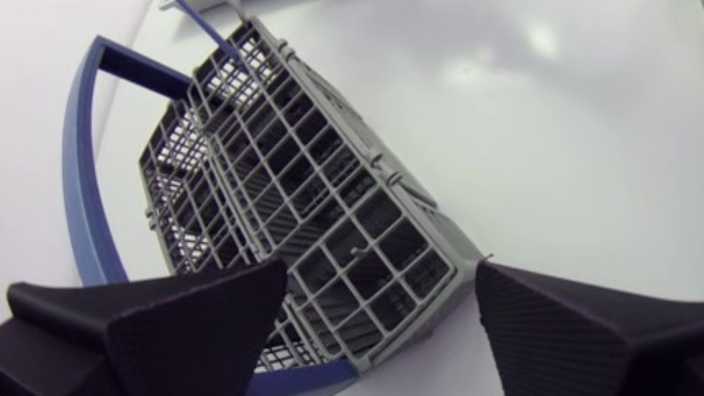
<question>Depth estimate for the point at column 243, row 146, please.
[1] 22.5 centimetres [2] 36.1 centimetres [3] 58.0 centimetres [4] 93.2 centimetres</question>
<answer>[1] 22.5 centimetres</answer>
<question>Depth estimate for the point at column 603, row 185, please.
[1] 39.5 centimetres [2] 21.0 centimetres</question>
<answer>[2] 21.0 centimetres</answer>
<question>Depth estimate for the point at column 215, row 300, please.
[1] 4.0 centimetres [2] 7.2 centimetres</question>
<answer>[2] 7.2 centimetres</answer>
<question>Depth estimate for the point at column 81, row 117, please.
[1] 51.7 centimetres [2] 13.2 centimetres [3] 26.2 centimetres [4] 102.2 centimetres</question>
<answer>[2] 13.2 centimetres</answer>
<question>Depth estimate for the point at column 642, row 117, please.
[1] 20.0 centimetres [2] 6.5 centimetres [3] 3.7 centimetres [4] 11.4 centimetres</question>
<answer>[1] 20.0 centimetres</answer>
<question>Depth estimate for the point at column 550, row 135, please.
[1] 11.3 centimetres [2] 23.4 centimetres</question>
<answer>[2] 23.4 centimetres</answer>
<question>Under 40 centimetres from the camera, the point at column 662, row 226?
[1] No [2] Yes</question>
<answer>[2] Yes</answer>
